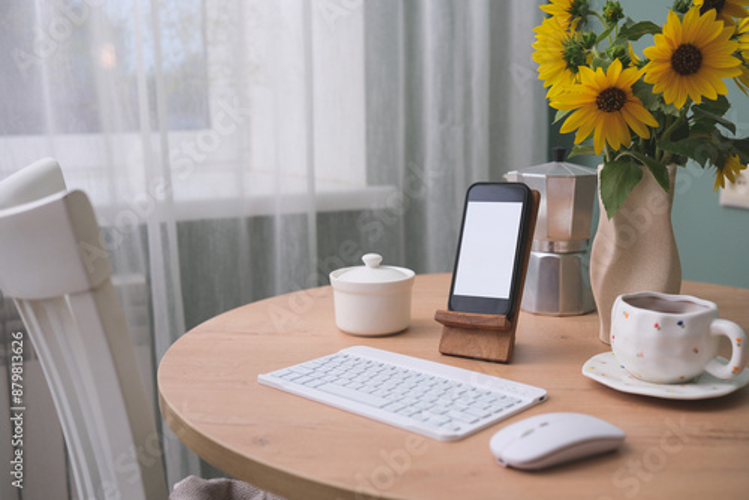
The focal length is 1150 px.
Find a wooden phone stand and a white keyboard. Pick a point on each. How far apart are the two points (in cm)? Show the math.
Wooden phone stand: pixel (487, 325), depth ≈ 108.9 cm
White keyboard: pixel (408, 391), depth ≈ 101.4 cm
Offset across the image ≈ 9.4 cm
Depth offset = 108.9 − 101.4 = 7.5 cm
Straight-line distance = √(offset across the image² + depth offset²) = √(9.4² + 7.5²) = 12.0 cm
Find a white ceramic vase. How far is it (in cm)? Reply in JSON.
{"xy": [635, 247], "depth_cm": 112.9}
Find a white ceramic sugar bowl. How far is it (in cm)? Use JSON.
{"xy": [372, 297], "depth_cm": 116.6}
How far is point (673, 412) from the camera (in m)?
0.981
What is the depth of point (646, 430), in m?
0.946
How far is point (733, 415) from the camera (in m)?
0.971
